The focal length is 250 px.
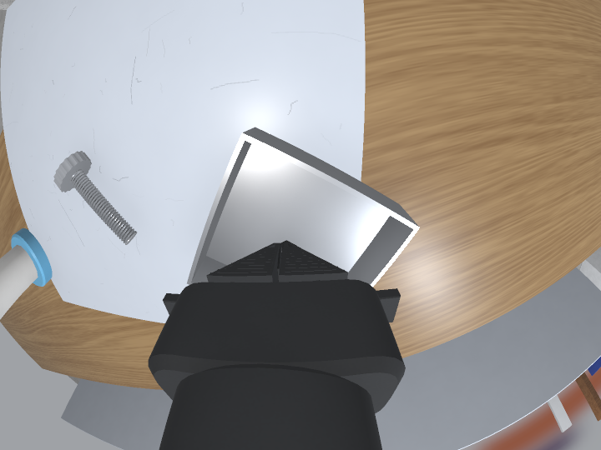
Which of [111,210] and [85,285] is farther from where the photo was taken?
[85,285]

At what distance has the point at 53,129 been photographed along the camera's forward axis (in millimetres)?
146

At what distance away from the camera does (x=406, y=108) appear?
15.2 centimetres

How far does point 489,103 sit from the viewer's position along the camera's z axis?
144 millimetres

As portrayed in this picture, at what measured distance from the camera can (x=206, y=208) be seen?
18.6 centimetres

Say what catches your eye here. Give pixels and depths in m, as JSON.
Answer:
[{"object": "bolt", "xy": [91, 194], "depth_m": 0.155}, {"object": "tray", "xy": [299, 212], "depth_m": 0.185}]

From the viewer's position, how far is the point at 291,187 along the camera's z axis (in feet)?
0.577

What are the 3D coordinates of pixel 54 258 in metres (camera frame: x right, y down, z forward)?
(-0.327, 0.045, 0.216)

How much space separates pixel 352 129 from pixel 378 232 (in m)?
0.082

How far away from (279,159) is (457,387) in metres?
0.497

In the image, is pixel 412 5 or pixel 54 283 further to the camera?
pixel 54 283

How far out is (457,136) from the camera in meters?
0.159

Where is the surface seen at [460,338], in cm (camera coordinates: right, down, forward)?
(34.2, 24.4, 42.1)

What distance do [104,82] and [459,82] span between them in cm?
27.8

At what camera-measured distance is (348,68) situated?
0.141 meters

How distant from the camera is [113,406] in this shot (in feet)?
1.684

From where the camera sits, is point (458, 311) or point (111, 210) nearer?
point (111, 210)

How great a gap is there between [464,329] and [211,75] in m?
0.389
